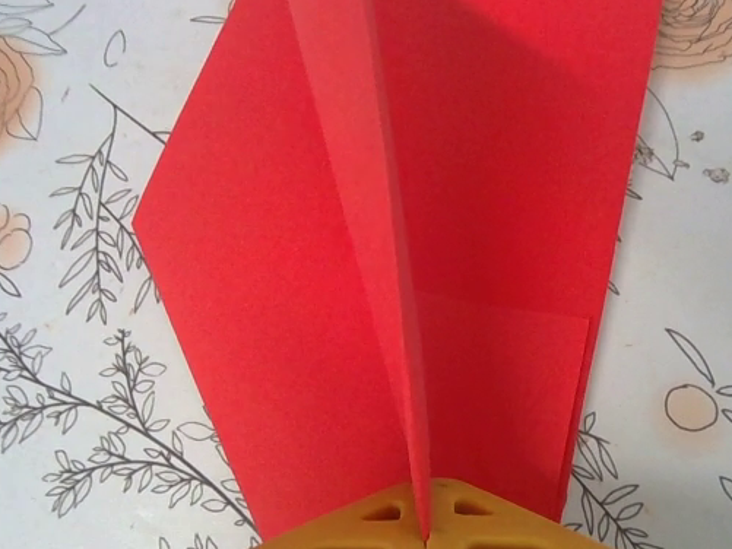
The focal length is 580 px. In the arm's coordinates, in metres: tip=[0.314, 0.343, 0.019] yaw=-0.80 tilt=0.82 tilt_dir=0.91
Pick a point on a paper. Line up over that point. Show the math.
Paper: pixel (414, 168)
Spot straight below the gripper: (428, 512)
Offset right in the picture ~ -0.002 m
Offset up in the picture ~ 0.065 m
Picture right, in the arm's axes = (cos(yaw), sin(yaw)) = (cos(-0.80), sin(-0.80)) = (0.697, -0.717)
Picture up, in the arm's axes = (-sin(yaw), cos(yaw)) = (0.717, 0.697)
Move = offset right * picture right + offset up * picture up = -0.002 * (0.697, -0.717) + 0.065 * (0.717, 0.697) = (0.045, 0.047) m
New position = tip + move = (0.314, 0.343) + (0.045, 0.047) = (0.359, 0.390) m
Length of the move = sqrt(0.045**2 + 0.047**2) = 0.065 m
Already lined up (within 0.02 m)? 0.065 >= 0.02, so no
